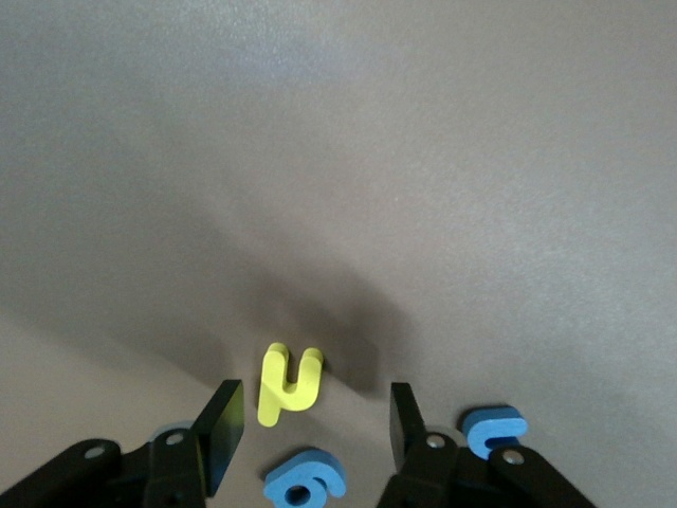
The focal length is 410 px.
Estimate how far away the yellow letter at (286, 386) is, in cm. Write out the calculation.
Real size ≈ 2.2 cm
Opposite edges: (262, 383), (317, 391)
Size in the image = √((317 - 262)² + (391 - 383)²) = 56 px
Distance = focal length · real size / size in the image = 410 · 2.2 / 56 = 16.1 cm
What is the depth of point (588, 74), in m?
0.140
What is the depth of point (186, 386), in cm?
17.2
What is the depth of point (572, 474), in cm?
17.4
